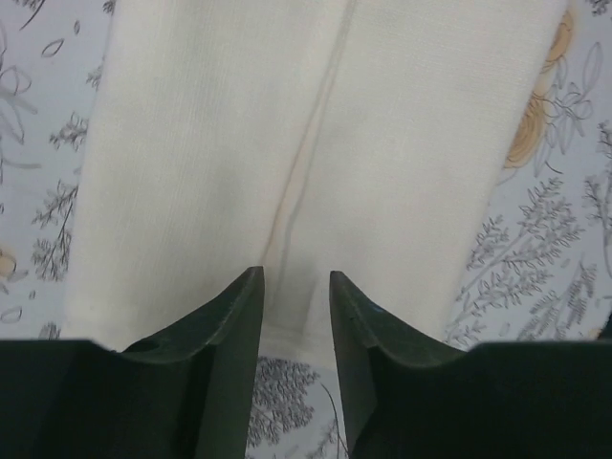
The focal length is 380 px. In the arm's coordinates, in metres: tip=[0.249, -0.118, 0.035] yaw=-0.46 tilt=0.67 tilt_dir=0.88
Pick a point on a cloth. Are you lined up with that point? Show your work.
Cloth: at (302, 138)
Where the gripper would land if lowered vertically: (287, 263)
Gap right in the image: about 0.006 m
Gap up in the image: about 0.055 m
Image right, in the arm's axes = (cos(yaw), sin(yaw)) = (cos(-0.46), sin(-0.46)) = (0.896, -0.444)
Image up, in the arm's axes = (-sin(yaw), cos(yaw)) = (0.444, 0.896)
Move = gap right * image right + gap up * image up = 0.006 * (0.896, -0.444) + 0.055 * (0.444, 0.896) = (0.030, 0.047) m
Goal = tip + move = (0.249, -0.118) + (0.030, 0.047) = (0.279, -0.071) m
Length of the move = sqrt(0.030^2 + 0.047^2) = 0.056 m
Lined up (within 0.02 m)? 0.056 >= 0.02, so no
